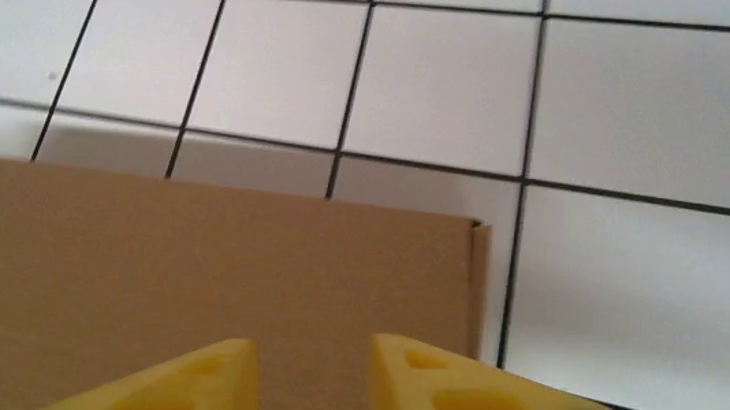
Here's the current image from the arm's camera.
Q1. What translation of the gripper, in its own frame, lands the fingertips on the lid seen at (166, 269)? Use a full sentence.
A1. The gripper should go 5.9 cm left, 6.8 cm down and 11.6 cm forward.

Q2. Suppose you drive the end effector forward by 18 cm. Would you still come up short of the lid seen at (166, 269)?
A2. no

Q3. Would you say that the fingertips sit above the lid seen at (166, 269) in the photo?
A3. No.

